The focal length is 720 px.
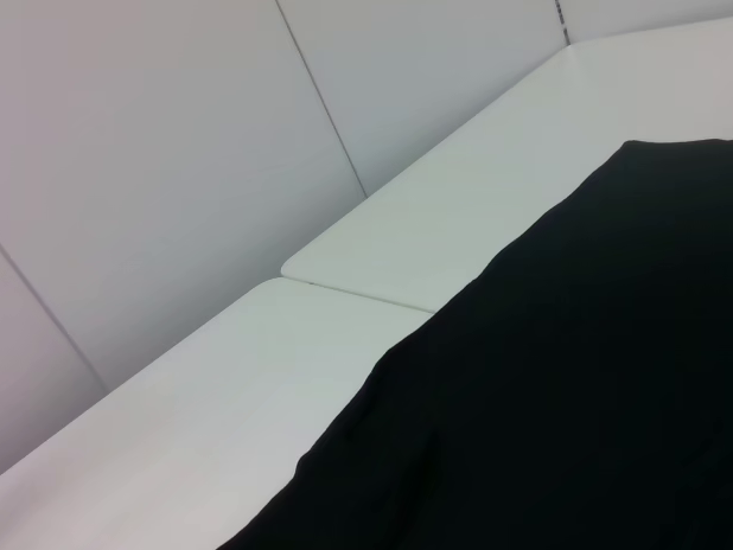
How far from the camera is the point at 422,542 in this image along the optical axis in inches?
15.46

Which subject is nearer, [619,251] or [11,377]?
[619,251]

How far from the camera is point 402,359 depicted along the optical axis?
553 mm

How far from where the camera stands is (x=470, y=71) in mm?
983

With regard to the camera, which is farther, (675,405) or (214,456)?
(214,456)

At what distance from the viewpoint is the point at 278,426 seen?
55.2 cm

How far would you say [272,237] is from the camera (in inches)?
34.66

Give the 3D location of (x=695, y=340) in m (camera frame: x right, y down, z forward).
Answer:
(0.201, 0.040, 0.439)

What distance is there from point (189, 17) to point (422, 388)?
0.497 m

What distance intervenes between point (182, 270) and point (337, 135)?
0.254 metres

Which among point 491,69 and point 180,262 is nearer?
point 180,262

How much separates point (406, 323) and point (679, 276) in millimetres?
214

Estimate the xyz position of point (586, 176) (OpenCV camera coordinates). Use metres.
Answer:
(0.210, -0.095, 0.686)

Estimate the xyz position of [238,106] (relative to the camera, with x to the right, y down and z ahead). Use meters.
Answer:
(-0.145, -0.192, 0.824)

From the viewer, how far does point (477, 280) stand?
60.6 centimetres

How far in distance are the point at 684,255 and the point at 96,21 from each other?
591 mm

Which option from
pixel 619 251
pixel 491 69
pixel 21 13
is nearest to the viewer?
pixel 619 251

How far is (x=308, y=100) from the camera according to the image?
0.869 meters

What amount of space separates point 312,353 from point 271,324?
0.098 meters

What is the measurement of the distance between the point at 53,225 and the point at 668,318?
0.593 m

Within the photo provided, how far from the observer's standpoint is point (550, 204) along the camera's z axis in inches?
26.28

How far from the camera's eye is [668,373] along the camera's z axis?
0.425 m

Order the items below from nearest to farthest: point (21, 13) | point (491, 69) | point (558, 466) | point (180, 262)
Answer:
point (558, 466)
point (21, 13)
point (180, 262)
point (491, 69)
